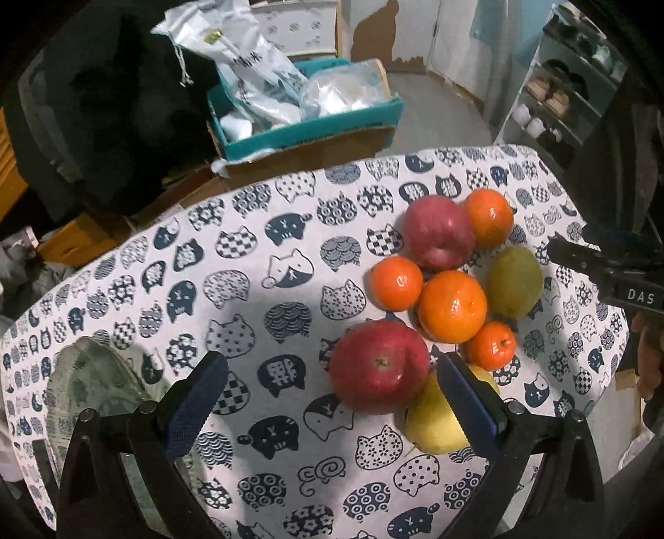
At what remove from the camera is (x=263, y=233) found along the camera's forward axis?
241 millimetres

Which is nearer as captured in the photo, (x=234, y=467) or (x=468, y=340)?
(x=234, y=467)

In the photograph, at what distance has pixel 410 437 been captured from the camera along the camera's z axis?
0.16 m

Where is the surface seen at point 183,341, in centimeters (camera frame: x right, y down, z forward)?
(-12.7, 5.4, 19.0)

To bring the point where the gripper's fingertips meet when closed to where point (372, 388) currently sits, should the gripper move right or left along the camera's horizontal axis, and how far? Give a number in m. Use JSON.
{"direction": "right", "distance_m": 0.027}

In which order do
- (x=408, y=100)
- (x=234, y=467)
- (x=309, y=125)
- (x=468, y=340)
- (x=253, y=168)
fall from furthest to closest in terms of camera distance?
(x=408, y=100) → (x=253, y=168) → (x=309, y=125) → (x=468, y=340) → (x=234, y=467)

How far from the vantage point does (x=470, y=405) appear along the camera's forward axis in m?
0.07

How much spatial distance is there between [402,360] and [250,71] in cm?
47.0

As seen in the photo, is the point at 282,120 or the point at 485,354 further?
the point at 282,120

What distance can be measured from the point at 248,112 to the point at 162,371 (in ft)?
1.43

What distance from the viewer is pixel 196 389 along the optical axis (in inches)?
3.18

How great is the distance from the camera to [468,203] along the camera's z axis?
23.5 centimetres

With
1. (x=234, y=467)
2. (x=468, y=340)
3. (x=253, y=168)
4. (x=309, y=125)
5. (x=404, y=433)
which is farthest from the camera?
(x=253, y=168)

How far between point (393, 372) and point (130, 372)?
20.7cm

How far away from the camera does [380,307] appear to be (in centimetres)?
22.7

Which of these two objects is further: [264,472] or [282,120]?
[282,120]

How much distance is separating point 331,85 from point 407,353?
464mm

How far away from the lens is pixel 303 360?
0.20 metres

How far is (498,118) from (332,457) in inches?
62.65

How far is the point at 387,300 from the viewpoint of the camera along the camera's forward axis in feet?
0.66

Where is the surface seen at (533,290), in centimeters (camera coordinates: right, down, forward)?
(19.8, 1.0, 19.0)

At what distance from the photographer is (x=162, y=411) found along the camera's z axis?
0.06 m

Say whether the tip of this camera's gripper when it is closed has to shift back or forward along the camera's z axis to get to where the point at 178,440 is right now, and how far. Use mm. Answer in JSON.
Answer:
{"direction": "back", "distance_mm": 68}

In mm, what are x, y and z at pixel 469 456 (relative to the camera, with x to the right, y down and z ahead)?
(125, 158, 162)

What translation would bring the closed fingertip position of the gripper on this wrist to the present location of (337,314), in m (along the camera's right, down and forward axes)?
(0.006, -0.005, 0.090)

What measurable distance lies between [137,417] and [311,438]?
0.485 feet

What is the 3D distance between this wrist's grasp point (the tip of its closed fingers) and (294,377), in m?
0.08
